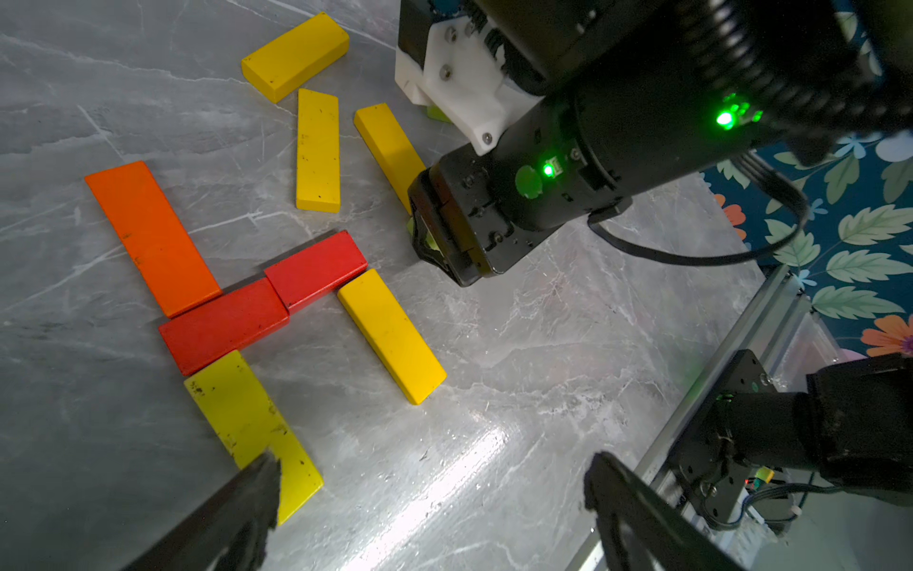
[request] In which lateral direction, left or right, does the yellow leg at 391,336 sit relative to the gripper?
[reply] left
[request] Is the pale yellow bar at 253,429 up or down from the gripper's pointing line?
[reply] down
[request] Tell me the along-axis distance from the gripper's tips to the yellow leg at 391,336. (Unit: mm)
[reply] around 119 millimetres
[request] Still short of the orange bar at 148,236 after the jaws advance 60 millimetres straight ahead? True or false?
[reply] true
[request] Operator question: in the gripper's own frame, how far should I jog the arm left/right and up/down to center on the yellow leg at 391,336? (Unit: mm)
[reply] left by 35 millimetres, down by 39 millimetres
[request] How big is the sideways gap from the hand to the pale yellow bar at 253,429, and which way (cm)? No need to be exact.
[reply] left by 10 centimetres
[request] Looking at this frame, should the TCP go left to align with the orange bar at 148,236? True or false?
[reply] true
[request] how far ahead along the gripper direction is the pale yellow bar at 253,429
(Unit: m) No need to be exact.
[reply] around 0.06 metres
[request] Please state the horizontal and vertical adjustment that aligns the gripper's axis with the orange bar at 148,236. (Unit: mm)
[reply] left by 167 millimetres, up by 30 millimetres
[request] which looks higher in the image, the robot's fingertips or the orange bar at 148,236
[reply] the orange bar at 148,236
